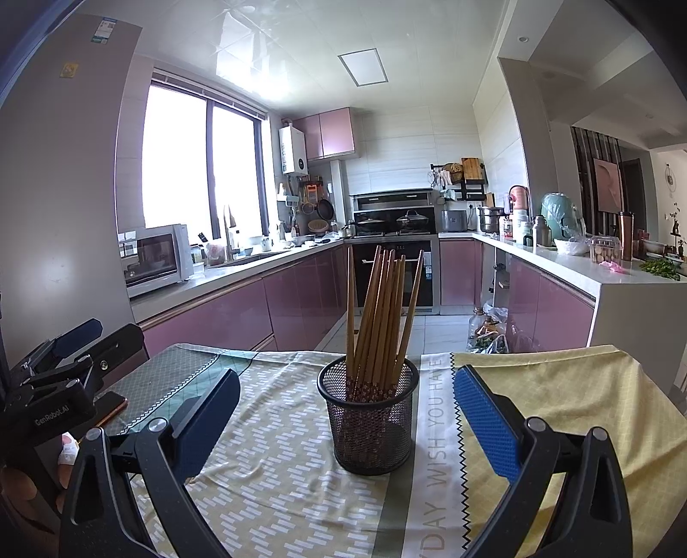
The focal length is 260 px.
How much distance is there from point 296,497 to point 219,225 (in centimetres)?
203.7

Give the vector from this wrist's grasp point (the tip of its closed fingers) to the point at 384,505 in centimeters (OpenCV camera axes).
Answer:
(3.4, 14.6, 4.6)

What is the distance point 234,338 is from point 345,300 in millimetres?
1718

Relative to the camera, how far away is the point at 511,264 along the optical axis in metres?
1.19

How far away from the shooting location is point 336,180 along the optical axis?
9.396ft

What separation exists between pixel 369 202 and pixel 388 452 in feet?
9.50

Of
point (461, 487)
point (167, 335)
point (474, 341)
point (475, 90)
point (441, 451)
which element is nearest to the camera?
point (461, 487)

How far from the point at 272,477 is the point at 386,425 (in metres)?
0.13

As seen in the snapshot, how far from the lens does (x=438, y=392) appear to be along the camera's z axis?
0.32m

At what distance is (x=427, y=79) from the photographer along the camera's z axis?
172.2 centimetres

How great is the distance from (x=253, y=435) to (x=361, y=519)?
170mm

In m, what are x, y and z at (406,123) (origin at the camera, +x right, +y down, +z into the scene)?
(0.705, -1.977, 2.479)

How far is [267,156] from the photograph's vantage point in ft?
7.51

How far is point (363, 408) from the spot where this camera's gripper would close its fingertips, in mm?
74

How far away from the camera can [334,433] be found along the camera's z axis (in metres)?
0.23

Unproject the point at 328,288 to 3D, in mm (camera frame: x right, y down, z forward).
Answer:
(-135, -71, 2239)

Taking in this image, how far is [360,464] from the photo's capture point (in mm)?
213

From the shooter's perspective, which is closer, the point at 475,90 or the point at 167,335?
the point at 167,335

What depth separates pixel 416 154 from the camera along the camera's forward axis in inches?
101.32

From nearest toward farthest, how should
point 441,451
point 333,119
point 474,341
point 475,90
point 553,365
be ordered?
1. point 441,451
2. point 553,365
3. point 474,341
4. point 475,90
5. point 333,119

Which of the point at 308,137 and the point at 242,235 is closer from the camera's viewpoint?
the point at 242,235

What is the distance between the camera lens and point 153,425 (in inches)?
2.30

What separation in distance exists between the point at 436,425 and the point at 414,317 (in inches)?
91.74

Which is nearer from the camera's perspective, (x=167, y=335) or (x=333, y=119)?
(x=167, y=335)

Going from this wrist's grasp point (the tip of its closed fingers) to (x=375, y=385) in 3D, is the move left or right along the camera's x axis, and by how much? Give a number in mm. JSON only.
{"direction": "right", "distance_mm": 27}

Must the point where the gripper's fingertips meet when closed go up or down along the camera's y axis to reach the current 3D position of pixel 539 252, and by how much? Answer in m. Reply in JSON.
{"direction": "up", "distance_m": 0.222}

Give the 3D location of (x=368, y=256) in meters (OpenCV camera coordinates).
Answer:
(0.231, -0.391, 2.519)
